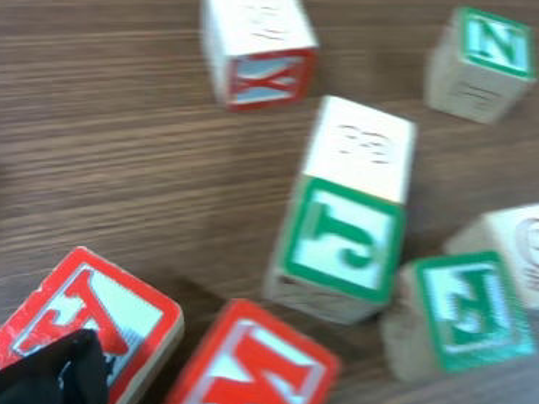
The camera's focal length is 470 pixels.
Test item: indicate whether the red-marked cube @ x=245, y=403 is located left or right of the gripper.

Left, that's it.

